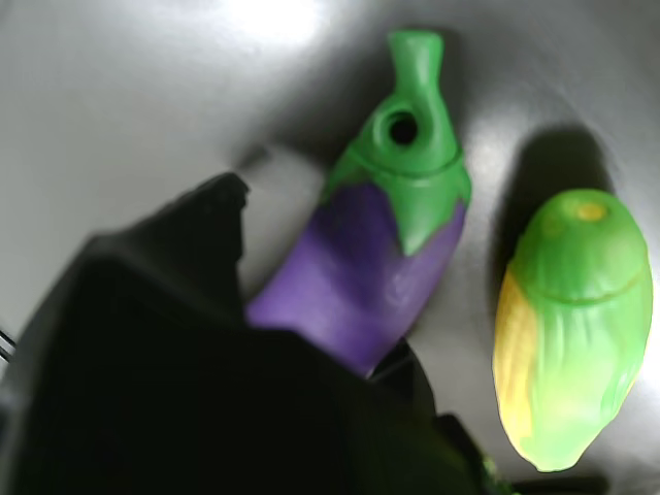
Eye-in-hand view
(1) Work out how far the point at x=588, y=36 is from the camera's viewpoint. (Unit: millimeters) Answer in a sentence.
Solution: The point at x=588, y=36 is at a depth of 84 millimeters.
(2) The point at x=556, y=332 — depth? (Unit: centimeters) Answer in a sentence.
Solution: The point at x=556, y=332 has a depth from the camera of 9.4 centimeters.
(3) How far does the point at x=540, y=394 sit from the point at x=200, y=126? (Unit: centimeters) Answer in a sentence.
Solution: The distance separating the point at x=200, y=126 and the point at x=540, y=394 is roughly 12.4 centimeters.
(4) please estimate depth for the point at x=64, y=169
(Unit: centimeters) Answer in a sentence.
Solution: The distance between the lens and the point at x=64, y=169 is 14.4 centimeters.
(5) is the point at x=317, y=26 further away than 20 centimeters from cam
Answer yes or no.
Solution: No.
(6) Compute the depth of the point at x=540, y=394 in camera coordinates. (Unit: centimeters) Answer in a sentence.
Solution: Seen from the camera, the point at x=540, y=394 lies at a depth of 10.3 centimeters.
